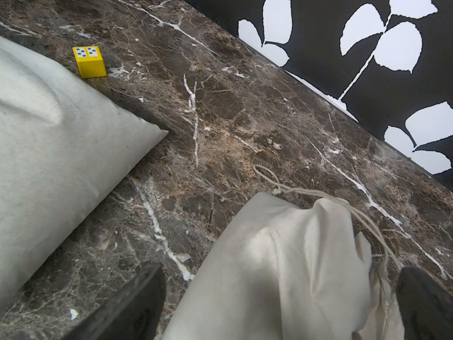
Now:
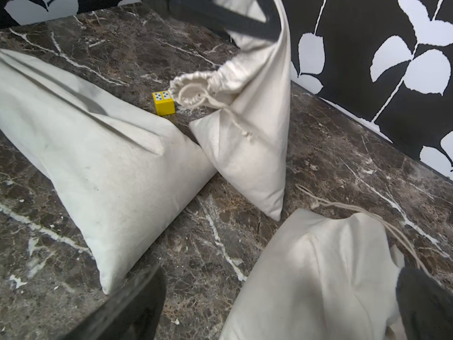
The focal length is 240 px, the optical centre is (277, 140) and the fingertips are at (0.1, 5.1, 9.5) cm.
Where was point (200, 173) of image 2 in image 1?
[127, 147]
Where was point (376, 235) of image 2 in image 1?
[341, 224]
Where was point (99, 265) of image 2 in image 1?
out of view
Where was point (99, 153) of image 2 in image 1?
out of view
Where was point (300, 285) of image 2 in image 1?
[256, 291]
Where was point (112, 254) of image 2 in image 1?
out of view
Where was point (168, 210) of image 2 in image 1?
[80, 198]
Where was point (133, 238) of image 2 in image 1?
[22, 241]
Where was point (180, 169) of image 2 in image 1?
[94, 142]
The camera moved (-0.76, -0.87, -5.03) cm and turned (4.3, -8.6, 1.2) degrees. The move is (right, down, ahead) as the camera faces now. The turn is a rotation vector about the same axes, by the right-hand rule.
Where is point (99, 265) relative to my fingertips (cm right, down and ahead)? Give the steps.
In image 1: out of view, so can't triangulate
Depth by eye: about 23.7 cm
Right of the camera: about -17.7 cm
Down from the camera: about 11.5 cm
Offset = (right, down, depth) - fingertips = (-17.7, 11.5, 23.7) - (0.1, 5.1, 9.5) = (-17.8, 6.4, 14.2) cm
Between the fingers? no
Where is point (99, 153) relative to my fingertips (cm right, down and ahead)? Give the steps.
In image 1: out of view, so can't triangulate
Depth by eye: about 24.3 cm
Right of the camera = (x - centre x) * depth / focal length = (99 - 277) * 24.3 / 240 = -18.0 cm
Down from the camera = (y - centre y) * depth / focal length = (153 - 140) * 24.3 / 240 = 1.3 cm
Offset = (right, down, depth) - fingertips = (-18.0, 1.3, 24.3) - (0.1, 5.1, 9.5) = (-18.1, -3.8, 14.8) cm
Between the fingers? no
